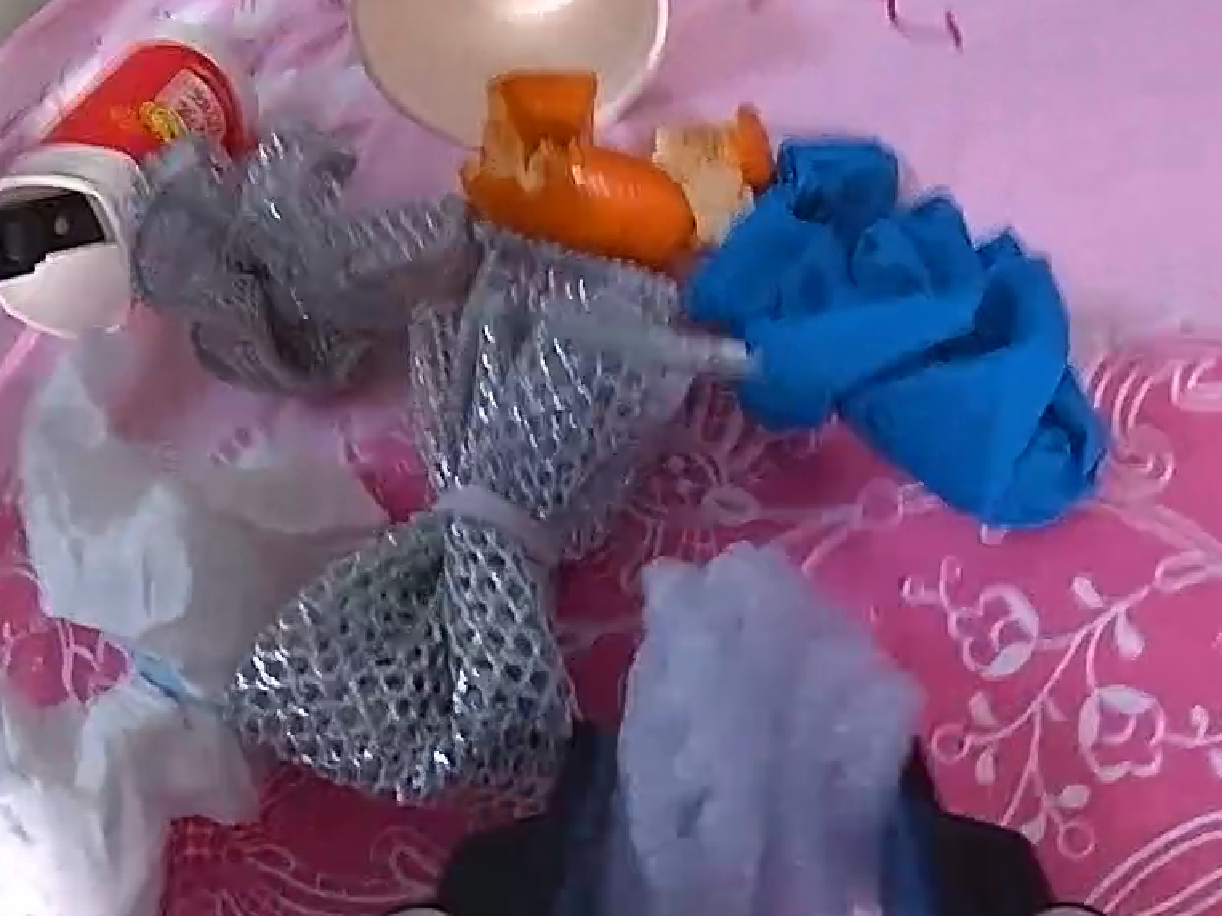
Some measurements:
Q: Does the crumpled blue cloth @ (907,337) fall inside the left half of the frame?
A: no
Q: Which way, right or left, is the correct direction to pan the camera to centre the red cup @ (170,96)?
A: left
